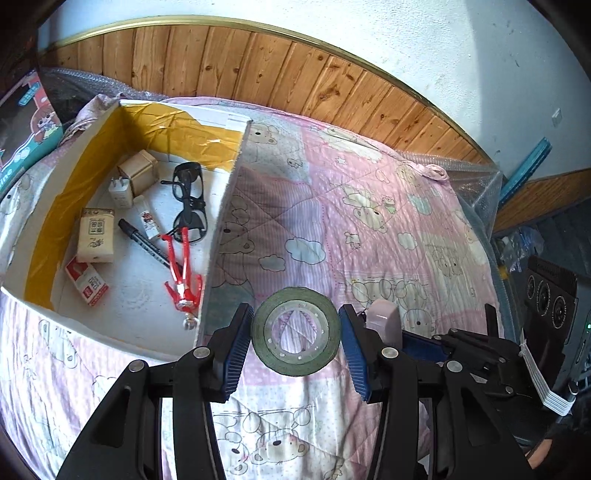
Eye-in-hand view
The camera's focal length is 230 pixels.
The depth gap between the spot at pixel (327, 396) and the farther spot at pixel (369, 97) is 217 millimeters.
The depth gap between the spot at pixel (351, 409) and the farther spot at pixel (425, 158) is 397 millimeters.
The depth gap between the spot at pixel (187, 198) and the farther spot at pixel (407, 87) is 143 millimeters.
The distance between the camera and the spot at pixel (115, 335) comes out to 194 millimeters.
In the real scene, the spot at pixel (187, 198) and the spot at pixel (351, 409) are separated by 375 millimeters, point to point.
